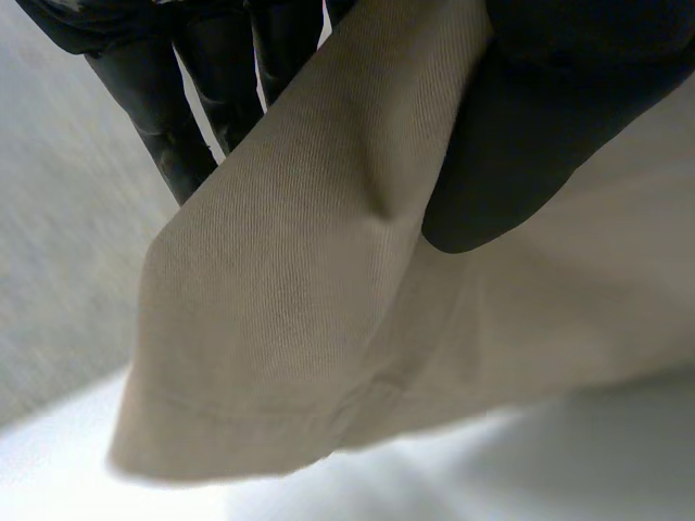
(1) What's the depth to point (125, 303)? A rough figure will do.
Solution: 58 cm
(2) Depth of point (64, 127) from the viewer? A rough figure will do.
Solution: 53 cm
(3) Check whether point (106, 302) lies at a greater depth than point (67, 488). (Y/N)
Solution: Y
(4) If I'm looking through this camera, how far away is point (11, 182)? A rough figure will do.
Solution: 51 cm
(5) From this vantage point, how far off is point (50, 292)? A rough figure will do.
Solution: 54 cm
